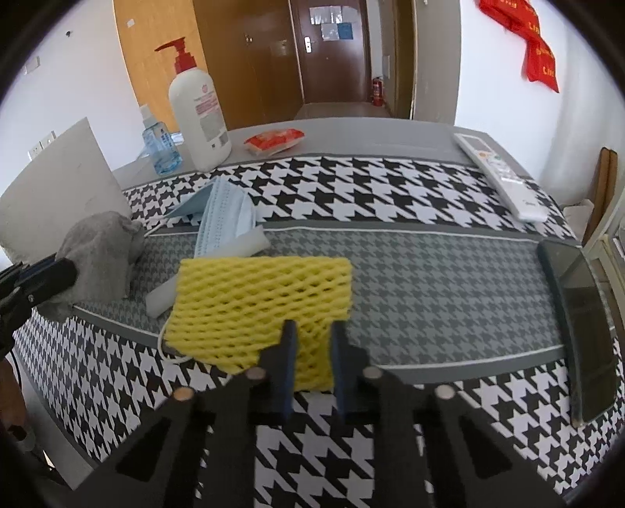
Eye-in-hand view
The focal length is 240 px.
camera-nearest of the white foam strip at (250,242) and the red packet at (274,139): The white foam strip.
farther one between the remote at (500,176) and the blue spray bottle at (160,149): The blue spray bottle.
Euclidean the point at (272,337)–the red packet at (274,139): 0.24 meters.
